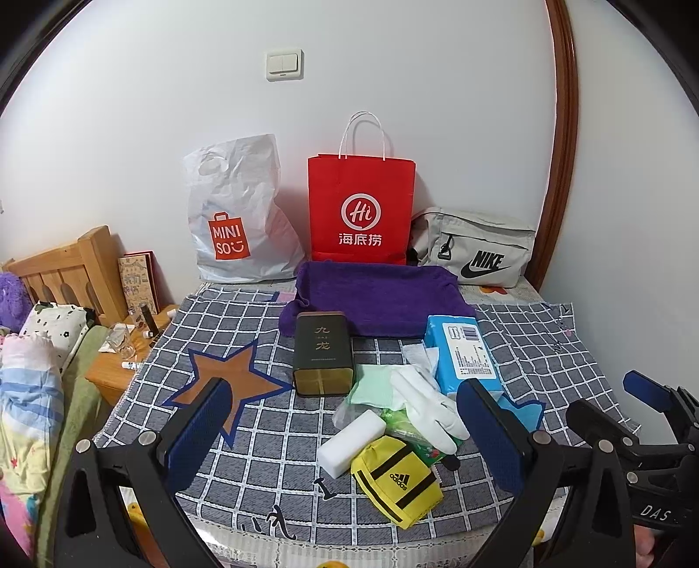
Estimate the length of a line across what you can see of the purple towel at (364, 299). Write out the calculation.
True span ≈ 34.3 cm
Endpoints: (295, 298), (464, 301)
Span in the image = √((464 - 295)² + (301 - 298)²) = 169 px
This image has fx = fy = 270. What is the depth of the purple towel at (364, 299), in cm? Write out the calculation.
Distance from the camera = focal length · true span / span in the image = 270 · 34.3 / 169 = 54.8 cm
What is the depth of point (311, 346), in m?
0.360
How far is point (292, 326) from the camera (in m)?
0.449
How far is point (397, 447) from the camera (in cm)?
27.6
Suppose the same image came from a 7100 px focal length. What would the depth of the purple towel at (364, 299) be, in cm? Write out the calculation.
Distance from the camera = focal length · true span / span in the image = 7100 · 34.3 / 169 = 1441.0 cm
